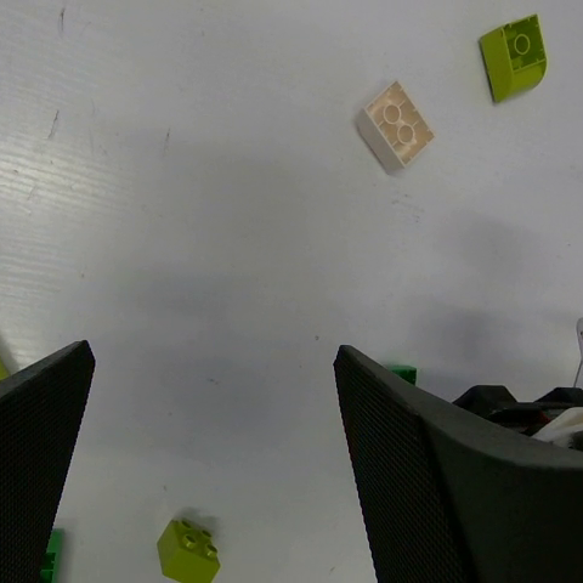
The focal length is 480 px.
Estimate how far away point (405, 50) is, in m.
0.32
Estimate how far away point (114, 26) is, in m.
0.27
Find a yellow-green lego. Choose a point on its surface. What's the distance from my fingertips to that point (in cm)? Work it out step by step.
Where the fingertips would meet: at (211, 351), depth: about 14.9 cm
Yellow-green lego: at (187, 552), depth: about 28.7 cm
Ahead = object depth - fingertip depth = 28.7 - 14.9 = 13.8 cm
Right of the fingertips: about -2.0 cm
Down from the fingertips: about 13.9 cm
Total distance = sqrt(ahead^2 + right^2 + down^2) = sqrt(13.8^2 + (-2.0)^2 + 13.9^2) = 19.7 cm
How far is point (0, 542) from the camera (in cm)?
9.3
